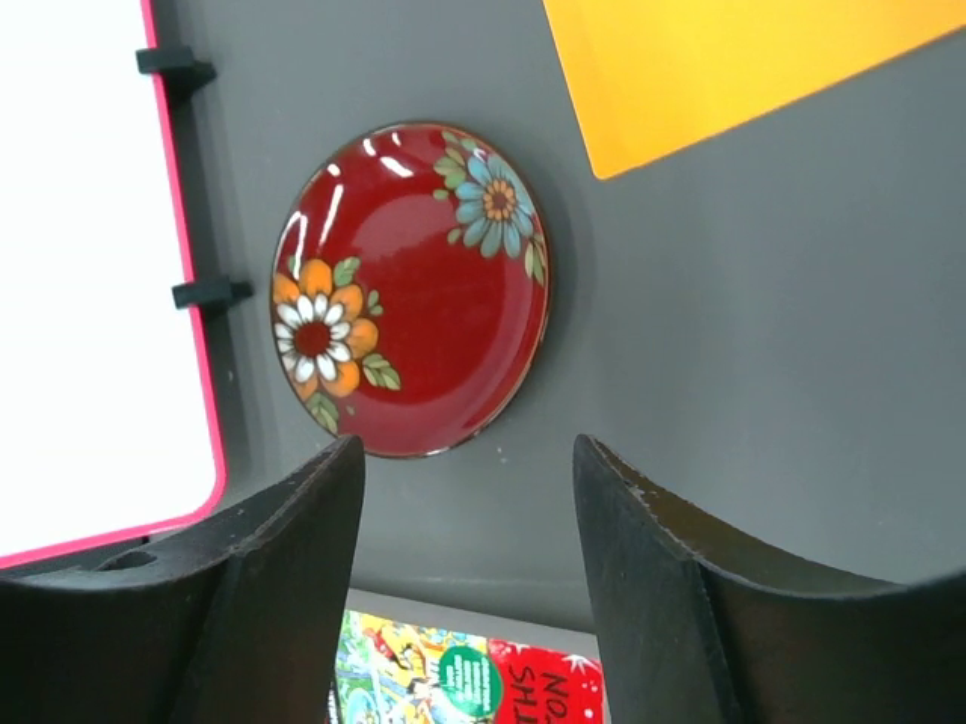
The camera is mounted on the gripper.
> Report the distance the whiteboard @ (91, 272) lies ahead of the fingertips along the gripper's heading. Roughly is fine.
168 mm
> How far must I translate sideways so my jaws align with the whiteboard? Roughly is fine.
left 212 mm
> left or right for the dark red plate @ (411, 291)
left
> How far forward of the tool tip is the dark red plate, along the tool axis? Roughly is fine.
132 mm
